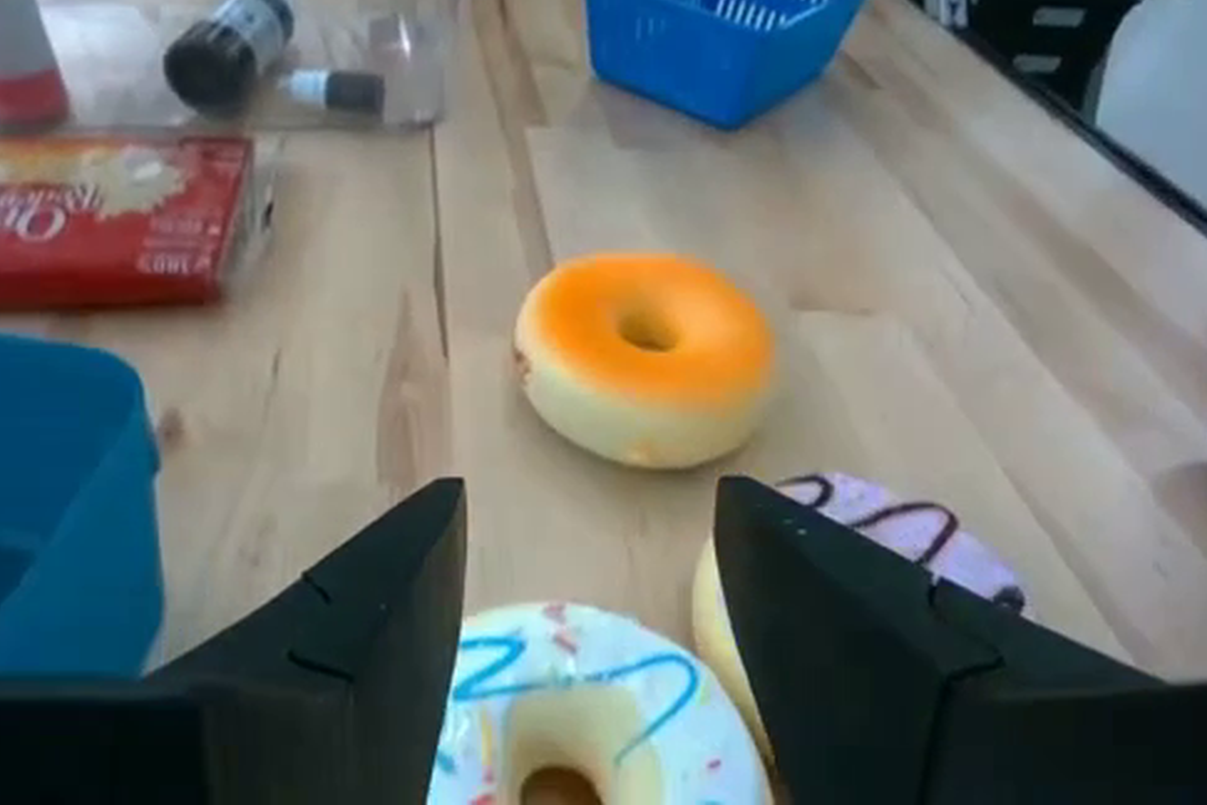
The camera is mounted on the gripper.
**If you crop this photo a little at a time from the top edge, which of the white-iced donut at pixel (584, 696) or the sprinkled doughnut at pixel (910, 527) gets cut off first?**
the sprinkled doughnut

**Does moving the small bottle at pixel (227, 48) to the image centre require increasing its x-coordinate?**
yes

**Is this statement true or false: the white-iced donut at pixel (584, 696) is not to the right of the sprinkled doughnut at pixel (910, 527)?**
true

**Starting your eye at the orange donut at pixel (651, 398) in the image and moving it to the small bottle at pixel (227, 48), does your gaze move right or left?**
left

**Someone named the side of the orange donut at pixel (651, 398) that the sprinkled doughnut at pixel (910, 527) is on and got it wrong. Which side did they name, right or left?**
left

